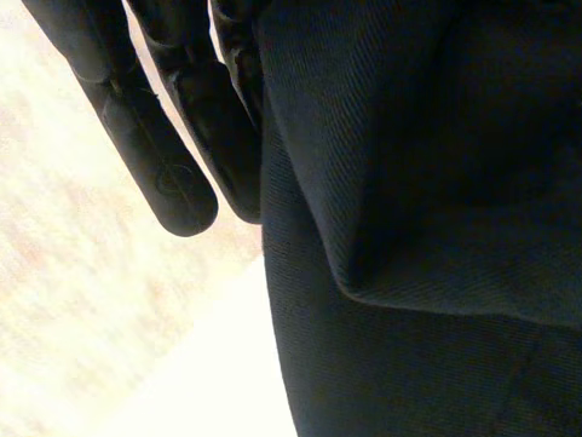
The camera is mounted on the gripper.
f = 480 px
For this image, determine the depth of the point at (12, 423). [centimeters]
66.9 cm
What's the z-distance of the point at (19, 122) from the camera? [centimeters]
62.3 cm
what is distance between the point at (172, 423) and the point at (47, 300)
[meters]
0.242 m
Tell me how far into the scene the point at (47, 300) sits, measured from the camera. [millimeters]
666 mm
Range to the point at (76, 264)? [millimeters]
675 mm
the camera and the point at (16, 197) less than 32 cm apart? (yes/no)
no
